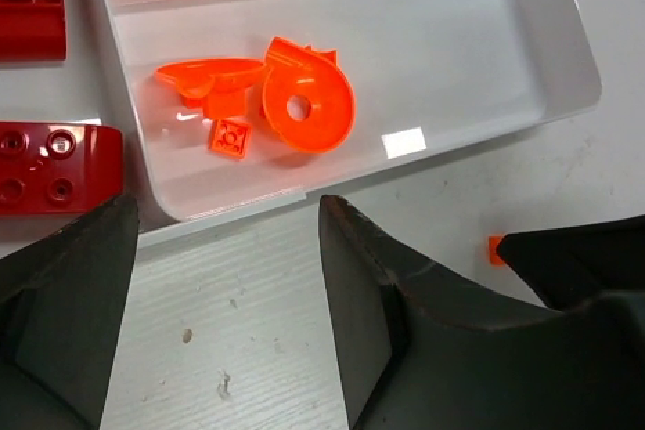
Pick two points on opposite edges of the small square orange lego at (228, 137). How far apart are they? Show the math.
True span ≈ 1.7 cm
Edge pixels: (212, 134), (248, 142)
Span in the image = sqrt((248 - 212)^2 + (142 - 134)^2) = 37 px
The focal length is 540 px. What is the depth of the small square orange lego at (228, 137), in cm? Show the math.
Depth = focal length * true span / span in the image = 540 * 1.7 / 37 = 24.8 cm
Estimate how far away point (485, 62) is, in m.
0.320
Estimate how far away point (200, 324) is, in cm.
23.5
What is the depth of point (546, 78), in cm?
33.2
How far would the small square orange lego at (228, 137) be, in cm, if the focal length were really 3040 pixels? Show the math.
Depth = focal length * true span / span in the image = 3040 * 1.7 / 37 = 139.7 cm
